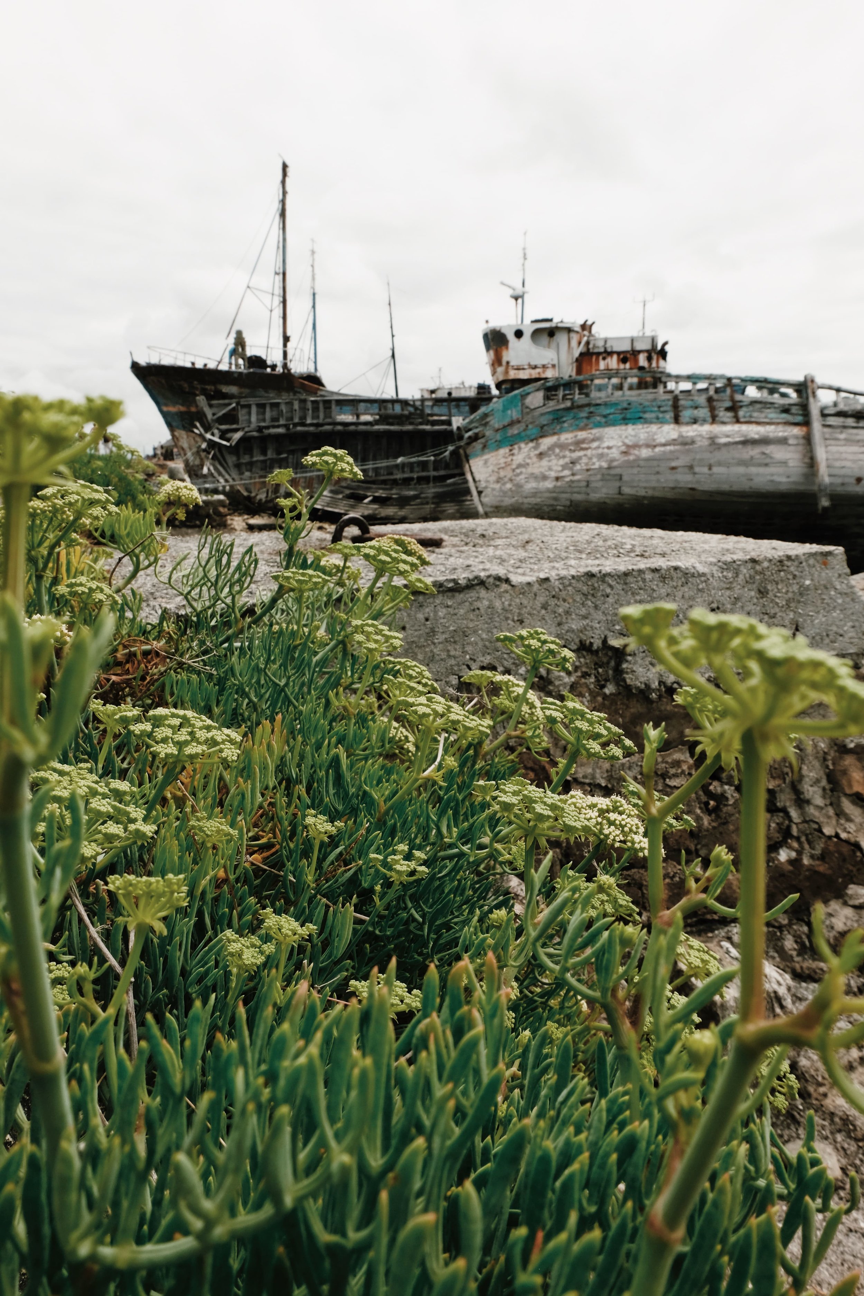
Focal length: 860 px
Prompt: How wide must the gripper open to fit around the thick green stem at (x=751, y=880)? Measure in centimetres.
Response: Around 0.8 cm

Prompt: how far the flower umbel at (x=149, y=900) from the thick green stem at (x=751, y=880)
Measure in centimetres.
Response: Around 23.5 cm

